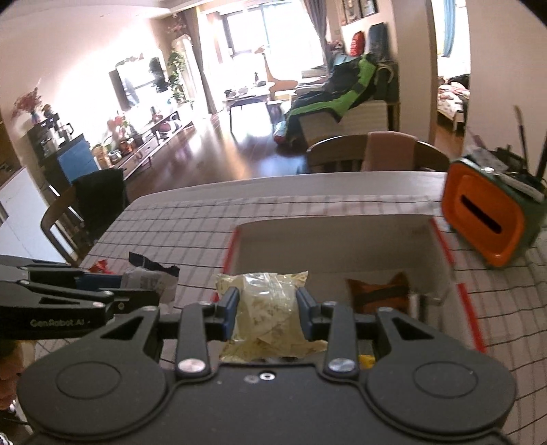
is point 255,282 further away than 0.18 m from cam
Reply YES or NO.
Answer: NO
Camera-to-point 470,249 range, in meters?
Answer: 0.34 m
distance from camera to point 125,62, in meters?
Answer: 2.53 m
I want to know how far point 243,68 is from the camera. Answer in meters.
Answer: 3.84 m
